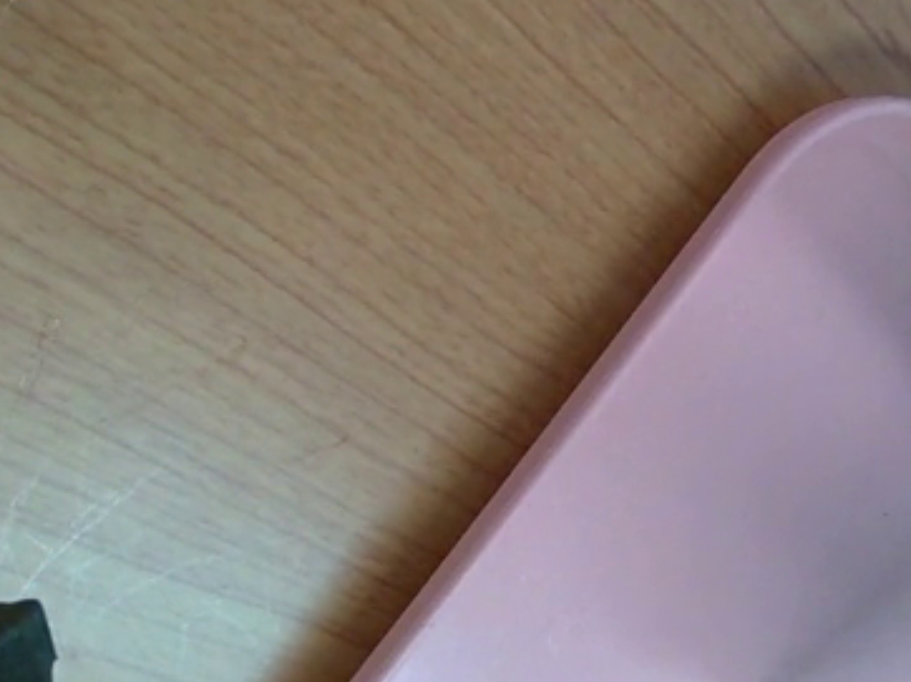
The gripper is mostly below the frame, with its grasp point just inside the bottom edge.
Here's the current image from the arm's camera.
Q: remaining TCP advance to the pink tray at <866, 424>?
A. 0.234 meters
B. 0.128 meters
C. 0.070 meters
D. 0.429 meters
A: B. 0.128 meters
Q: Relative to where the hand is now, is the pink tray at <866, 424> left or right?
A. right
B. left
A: A. right
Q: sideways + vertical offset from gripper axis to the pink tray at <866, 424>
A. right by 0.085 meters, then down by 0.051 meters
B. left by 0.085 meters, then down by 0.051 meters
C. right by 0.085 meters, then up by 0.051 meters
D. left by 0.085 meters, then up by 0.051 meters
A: A. right by 0.085 meters, then down by 0.051 meters
